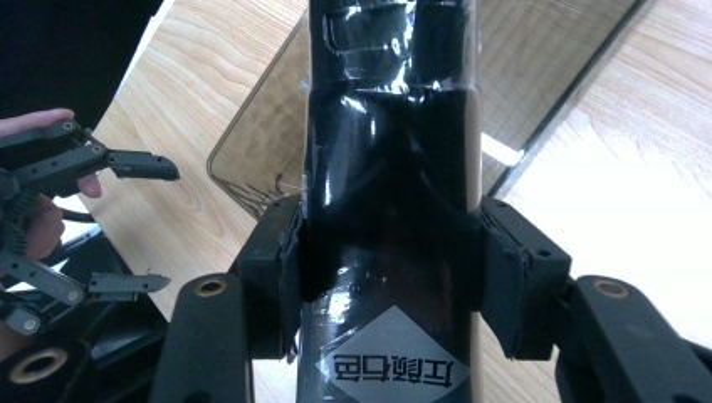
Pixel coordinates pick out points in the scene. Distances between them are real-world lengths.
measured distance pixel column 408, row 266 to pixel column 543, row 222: 18.3 centimetres.
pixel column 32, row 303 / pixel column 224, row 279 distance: 20.4 centimetres.
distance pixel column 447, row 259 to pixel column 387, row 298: 1.6 centimetres.
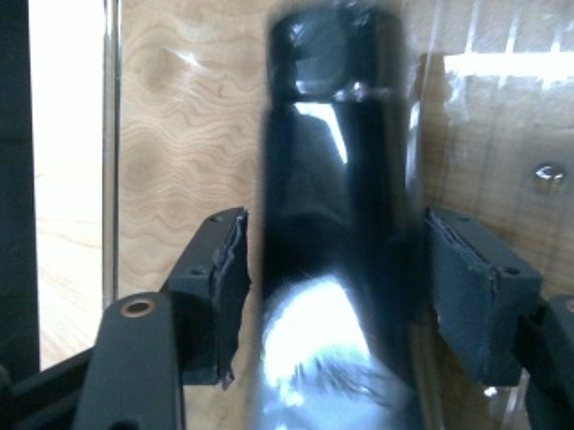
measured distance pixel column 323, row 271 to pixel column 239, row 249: 2.0 centimetres.
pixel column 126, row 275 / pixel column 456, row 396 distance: 18.5 centimetres.
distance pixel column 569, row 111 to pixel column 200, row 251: 9.4 centimetres.
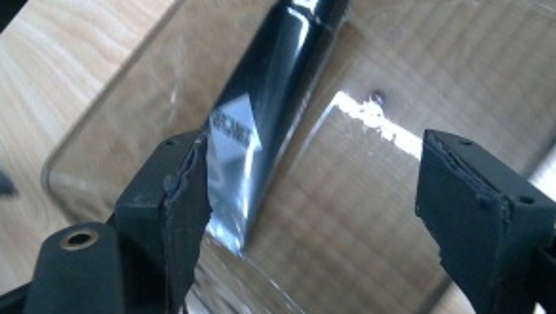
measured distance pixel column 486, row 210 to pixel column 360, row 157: 13.6 centimetres.
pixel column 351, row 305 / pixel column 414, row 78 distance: 11.6 centimetres.
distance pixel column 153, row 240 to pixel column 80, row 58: 28.4 centimetres.
